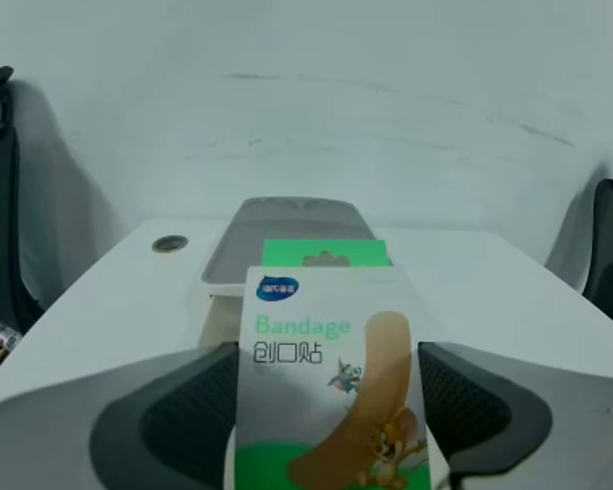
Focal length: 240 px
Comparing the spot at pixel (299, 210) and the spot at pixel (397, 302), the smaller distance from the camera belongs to the spot at pixel (397, 302).
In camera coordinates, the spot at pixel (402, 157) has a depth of 50 centimetres.
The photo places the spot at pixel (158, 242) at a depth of 44 centimetres.
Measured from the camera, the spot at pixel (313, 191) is 53 centimetres away.
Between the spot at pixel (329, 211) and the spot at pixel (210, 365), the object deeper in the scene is the spot at pixel (329, 211).
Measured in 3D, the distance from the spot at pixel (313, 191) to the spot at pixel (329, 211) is 16 centimetres.
